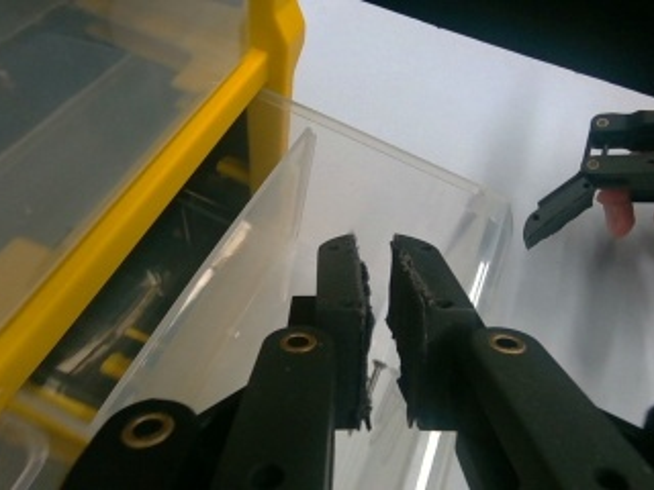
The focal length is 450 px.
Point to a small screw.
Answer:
(375, 374)

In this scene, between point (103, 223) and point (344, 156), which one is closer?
point (103, 223)

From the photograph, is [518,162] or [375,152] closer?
[375,152]

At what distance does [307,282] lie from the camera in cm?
24.1

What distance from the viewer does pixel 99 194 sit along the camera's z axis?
0.359 feet

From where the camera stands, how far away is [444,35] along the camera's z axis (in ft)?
1.250

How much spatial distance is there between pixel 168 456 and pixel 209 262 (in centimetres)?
7.6

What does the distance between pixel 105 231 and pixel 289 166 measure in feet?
0.225

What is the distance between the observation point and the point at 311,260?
0.250 meters

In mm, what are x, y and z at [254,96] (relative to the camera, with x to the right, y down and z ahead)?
(-26, -53, 160)

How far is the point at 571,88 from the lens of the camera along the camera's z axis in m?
0.363

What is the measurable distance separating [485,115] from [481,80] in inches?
1.61

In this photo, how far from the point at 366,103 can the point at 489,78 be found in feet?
0.370

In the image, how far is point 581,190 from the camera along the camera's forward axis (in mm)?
209

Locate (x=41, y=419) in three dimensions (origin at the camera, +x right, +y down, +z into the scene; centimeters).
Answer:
(-6.2, 3.8, 9.7)

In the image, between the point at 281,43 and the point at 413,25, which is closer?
the point at 281,43

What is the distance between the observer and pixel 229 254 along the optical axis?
0.450ft

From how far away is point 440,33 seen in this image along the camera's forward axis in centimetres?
38.3
